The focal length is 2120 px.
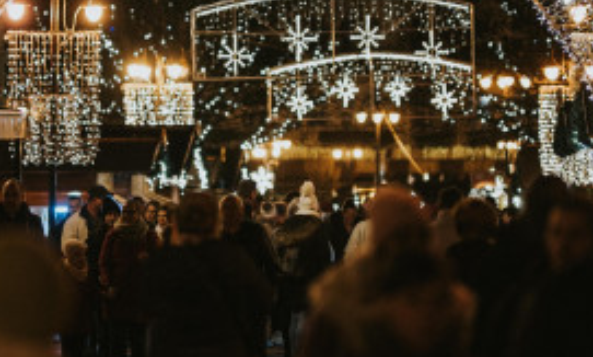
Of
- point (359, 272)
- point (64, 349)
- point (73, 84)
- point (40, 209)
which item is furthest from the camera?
point (40, 209)

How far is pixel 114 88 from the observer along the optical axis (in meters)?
67.0

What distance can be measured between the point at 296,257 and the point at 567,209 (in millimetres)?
15540

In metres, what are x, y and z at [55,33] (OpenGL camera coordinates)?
(-3.65, 2.19, -32.09)

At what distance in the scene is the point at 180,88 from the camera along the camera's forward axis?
148 ft

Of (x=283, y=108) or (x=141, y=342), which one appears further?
(x=283, y=108)

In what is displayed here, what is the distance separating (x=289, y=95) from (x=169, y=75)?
3.29m

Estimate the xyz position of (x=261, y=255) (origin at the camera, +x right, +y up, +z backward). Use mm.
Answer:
(-320, -699, -19411)

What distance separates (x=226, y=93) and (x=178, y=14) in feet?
19.5

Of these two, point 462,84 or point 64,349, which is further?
point 462,84

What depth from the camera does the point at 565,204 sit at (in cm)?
971

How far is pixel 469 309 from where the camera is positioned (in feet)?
22.0

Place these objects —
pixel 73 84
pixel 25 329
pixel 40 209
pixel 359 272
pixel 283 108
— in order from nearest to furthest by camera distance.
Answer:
pixel 25 329, pixel 359 272, pixel 73 84, pixel 40 209, pixel 283 108

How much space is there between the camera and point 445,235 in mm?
16057

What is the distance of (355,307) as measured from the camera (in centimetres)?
636

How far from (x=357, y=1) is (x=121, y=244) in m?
29.6

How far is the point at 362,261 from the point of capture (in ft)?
21.6

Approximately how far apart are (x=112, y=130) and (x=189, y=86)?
7.15 meters

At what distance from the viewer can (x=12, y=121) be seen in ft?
95.0

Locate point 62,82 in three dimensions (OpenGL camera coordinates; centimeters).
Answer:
(-386, 159, -3492)

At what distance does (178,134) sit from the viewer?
53339 millimetres

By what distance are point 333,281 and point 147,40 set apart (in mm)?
63261

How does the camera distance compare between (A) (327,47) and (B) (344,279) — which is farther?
(A) (327,47)
